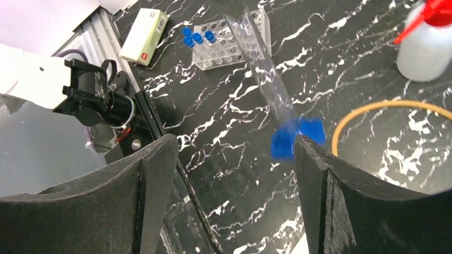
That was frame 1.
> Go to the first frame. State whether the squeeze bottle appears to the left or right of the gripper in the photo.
right
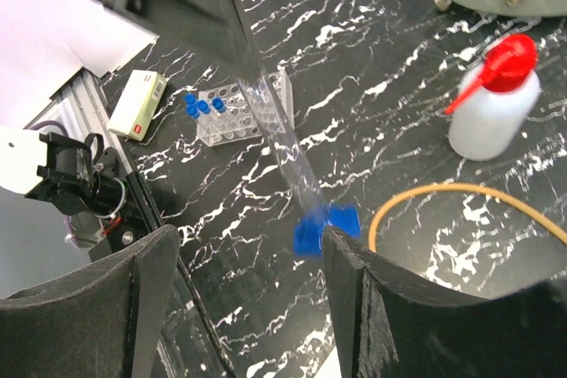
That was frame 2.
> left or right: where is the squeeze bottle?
right
